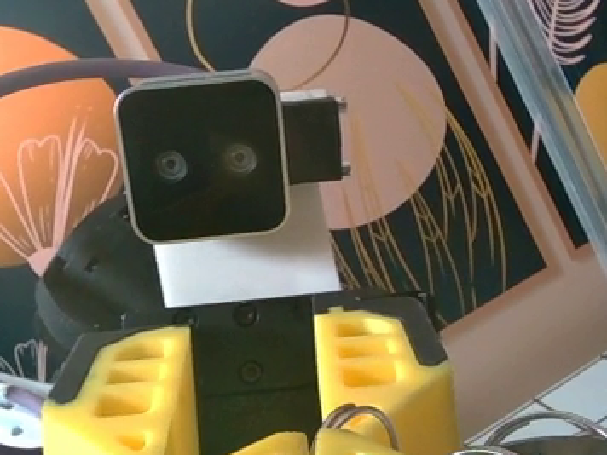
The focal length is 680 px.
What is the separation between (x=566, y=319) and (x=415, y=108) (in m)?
0.336

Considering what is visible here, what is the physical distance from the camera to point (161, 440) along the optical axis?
113 millimetres

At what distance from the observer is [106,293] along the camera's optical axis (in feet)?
0.825

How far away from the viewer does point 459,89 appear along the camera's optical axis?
82.6cm

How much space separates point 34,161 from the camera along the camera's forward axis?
29.00 inches

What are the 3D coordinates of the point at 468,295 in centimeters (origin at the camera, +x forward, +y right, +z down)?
(84.4, 20.5, 8.5)

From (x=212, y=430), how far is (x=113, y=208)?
0.393 ft

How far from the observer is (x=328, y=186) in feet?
2.634

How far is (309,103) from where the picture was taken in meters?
0.179

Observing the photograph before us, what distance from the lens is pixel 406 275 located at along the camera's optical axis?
828 millimetres

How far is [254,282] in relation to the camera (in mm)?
194

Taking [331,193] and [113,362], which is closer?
[113,362]

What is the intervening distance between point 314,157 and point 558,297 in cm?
76.1

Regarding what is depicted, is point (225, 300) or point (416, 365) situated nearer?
point (416, 365)

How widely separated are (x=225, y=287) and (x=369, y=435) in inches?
3.60

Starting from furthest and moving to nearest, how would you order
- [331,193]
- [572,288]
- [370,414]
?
[572,288], [331,193], [370,414]

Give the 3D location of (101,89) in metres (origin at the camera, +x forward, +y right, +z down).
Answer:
(0.746, -0.225, -0.154)

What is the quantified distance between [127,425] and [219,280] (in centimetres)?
7.8

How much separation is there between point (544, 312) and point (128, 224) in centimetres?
71.6

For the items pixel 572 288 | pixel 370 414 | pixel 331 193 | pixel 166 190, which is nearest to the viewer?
pixel 370 414

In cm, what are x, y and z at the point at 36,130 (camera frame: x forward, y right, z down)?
(73.5, -29.3, -10.7)

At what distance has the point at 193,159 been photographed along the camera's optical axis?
0.565 ft

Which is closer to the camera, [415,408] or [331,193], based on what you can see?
[415,408]
